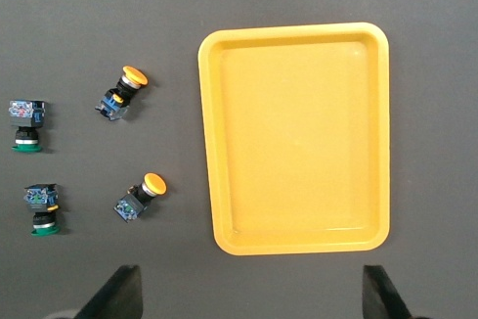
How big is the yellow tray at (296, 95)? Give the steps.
Actual size ≈ 32.9 cm
Edges: (291, 26), (303, 252)
Apparent size = √((303 - 291)² + (252 - 26)²) = 226 px
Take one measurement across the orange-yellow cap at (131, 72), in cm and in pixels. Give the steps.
Actual size ≈ 3.7 cm
Edges: (124, 67), (145, 83)
Apparent size = √((145 - 124)² + (83 - 67)²) = 26 px
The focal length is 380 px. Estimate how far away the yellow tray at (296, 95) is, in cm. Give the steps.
Depth = focal length · actual size / apparent size = 380 · 32.9 / 226 = 55.3 cm
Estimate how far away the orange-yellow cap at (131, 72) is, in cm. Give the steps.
Depth = focal length · actual size / apparent size = 380 · 3.7 / 26 = 54.1 cm
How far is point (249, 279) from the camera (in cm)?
61.8
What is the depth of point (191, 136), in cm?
58.0
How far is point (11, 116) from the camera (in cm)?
55.9
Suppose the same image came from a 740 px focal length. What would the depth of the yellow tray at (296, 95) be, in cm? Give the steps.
Depth = focal length · actual size / apparent size = 740 · 32.9 / 226 = 107.7 cm
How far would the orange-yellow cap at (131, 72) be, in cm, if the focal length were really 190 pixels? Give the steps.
Depth = focal length · actual size / apparent size = 190 · 3.7 / 26 = 27.0 cm
